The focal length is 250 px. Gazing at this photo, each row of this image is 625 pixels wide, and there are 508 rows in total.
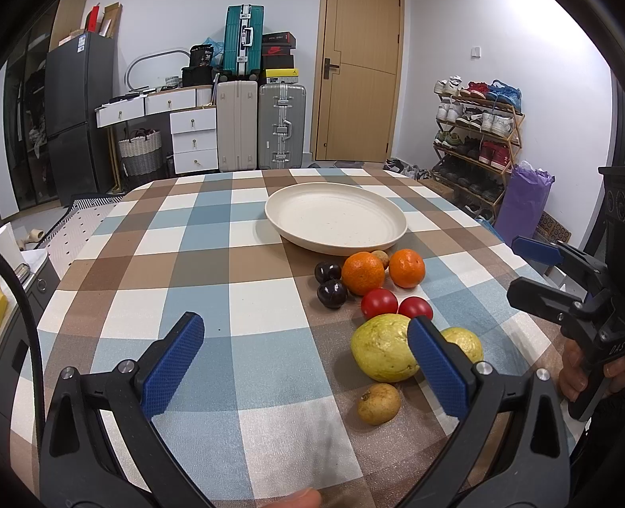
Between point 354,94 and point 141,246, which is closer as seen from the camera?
point 141,246

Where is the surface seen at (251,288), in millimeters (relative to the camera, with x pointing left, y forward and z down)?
(59, 231, 34)

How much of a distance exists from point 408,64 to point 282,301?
279.4cm

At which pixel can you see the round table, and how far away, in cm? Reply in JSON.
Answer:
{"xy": [153, 297], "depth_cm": 20.3}

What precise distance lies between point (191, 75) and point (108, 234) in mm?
1636

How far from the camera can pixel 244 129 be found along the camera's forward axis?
1544 millimetres

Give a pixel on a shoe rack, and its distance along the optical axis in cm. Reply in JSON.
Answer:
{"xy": [479, 130], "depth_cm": 112.7}

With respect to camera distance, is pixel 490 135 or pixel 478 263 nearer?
pixel 478 263

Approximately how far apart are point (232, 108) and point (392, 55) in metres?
1.770

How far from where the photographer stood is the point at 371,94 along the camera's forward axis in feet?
6.693

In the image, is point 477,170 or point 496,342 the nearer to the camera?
point 496,342

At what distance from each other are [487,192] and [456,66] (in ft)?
3.777

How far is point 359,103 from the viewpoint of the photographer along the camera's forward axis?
6.821ft

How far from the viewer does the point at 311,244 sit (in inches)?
10.18

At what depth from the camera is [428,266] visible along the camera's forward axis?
0.924 feet

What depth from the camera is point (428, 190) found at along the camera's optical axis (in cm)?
52.6

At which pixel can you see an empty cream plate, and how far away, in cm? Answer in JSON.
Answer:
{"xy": [336, 217], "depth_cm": 35.6}

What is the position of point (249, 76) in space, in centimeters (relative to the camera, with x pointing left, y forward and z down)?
(44.6, 137.7, -127.0)

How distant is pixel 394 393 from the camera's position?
0.128m

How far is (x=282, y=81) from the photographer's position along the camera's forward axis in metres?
1.490
